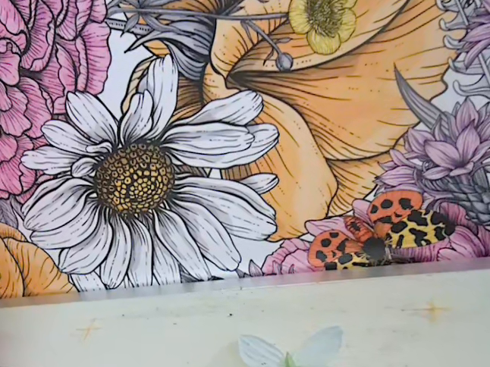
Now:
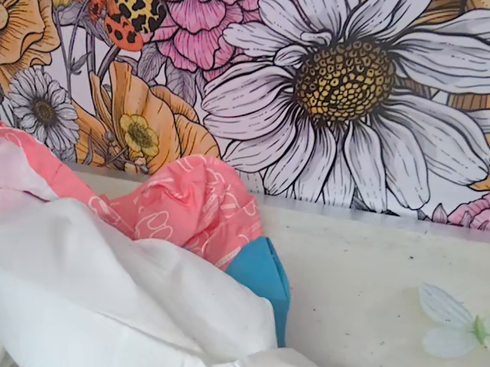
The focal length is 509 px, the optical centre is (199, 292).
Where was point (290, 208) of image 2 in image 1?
[130, 297]
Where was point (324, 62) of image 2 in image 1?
[113, 166]
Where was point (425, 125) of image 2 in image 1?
[212, 198]
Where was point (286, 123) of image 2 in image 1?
[101, 223]
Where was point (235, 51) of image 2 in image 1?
[37, 173]
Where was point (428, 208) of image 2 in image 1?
[244, 266]
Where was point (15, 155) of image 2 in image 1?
out of view
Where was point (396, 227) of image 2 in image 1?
[218, 290]
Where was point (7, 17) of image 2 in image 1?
out of view
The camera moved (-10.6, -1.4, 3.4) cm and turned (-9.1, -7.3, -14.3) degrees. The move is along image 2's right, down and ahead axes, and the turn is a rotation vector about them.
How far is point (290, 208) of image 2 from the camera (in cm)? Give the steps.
Same point in image 1: (130, 297)
Lens distortion: small, but non-square pixels can throw off triangulation
Estimated depth ≈ 60.3 cm
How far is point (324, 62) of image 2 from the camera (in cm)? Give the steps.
Same point in image 1: (113, 166)
Lens distortion: small, but non-square pixels can throw off triangulation
Estimated depth ≈ 51.9 cm
